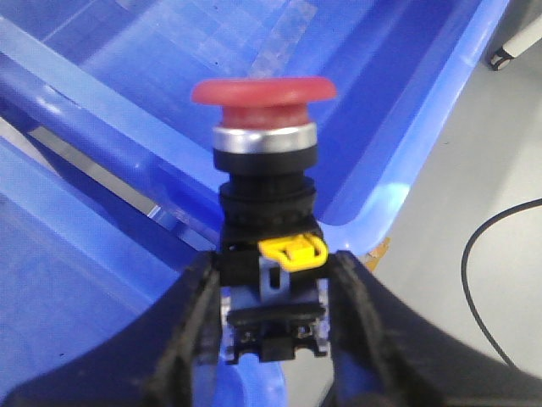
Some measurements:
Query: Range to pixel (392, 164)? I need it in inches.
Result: about 8.3 inches
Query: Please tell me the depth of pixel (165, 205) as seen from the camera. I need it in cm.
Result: about 23.1 centimeters
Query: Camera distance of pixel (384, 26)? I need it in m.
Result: about 0.474 meters
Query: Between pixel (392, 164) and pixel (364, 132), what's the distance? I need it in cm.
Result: about 20.7 centimeters
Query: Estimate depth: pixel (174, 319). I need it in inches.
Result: about 3.1 inches
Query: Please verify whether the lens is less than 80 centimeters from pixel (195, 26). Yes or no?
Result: yes
